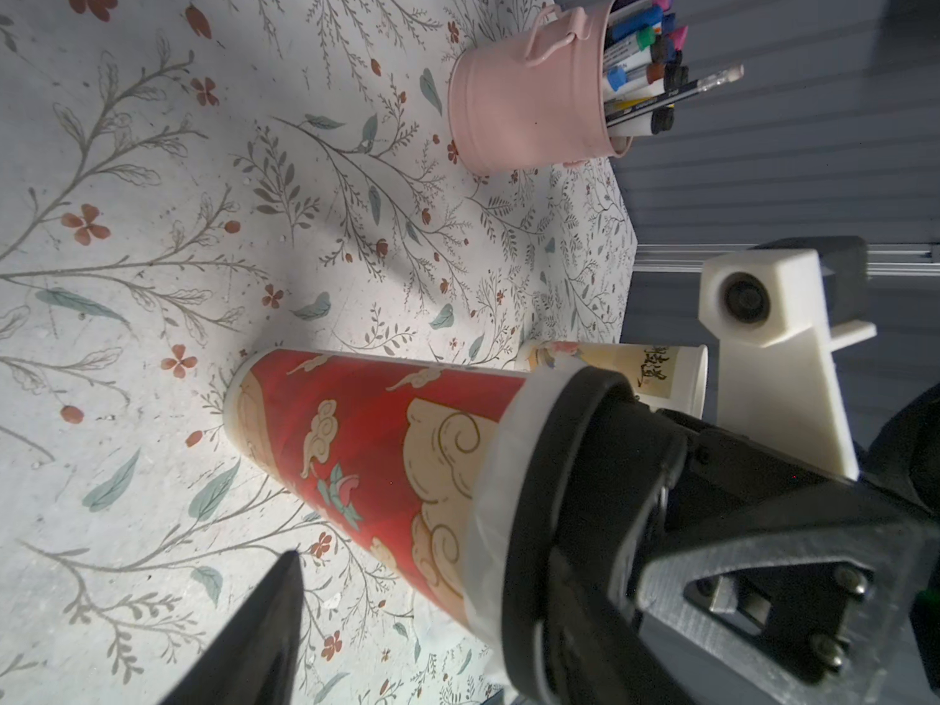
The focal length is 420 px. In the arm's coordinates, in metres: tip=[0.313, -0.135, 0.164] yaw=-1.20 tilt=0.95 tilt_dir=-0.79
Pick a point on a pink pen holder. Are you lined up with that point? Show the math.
Pink pen holder: at (526, 85)
Spot straight below the gripper: (154, 425)
Error right in the picture ≈ 0.215 m
Error up in the picture ≈ 0.179 m
Picture right, in the arm's axes = (cos(yaw), sin(yaw)) = (cos(-1.20), sin(-1.20)) = (0.362, -0.932)
Picture up, in the arm's axes = (-sin(yaw), cos(yaw)) = (0.932, 0.362)
Move = error right · picture right + error up · picture up = 0.215 · (0.362, -0.932) + 0.179 · (0.932, 0.362) = (0.245, -0.136) m
Target = tip + move = (0.313, -0.135) + (0.245, -0.136) = (0.558, -0.271) m
Length of the move = √(0.245² + (-0.136)²) = 0.280 m
Lined up (within 0.02 m)? 0.280 ≥ 0.02, so no
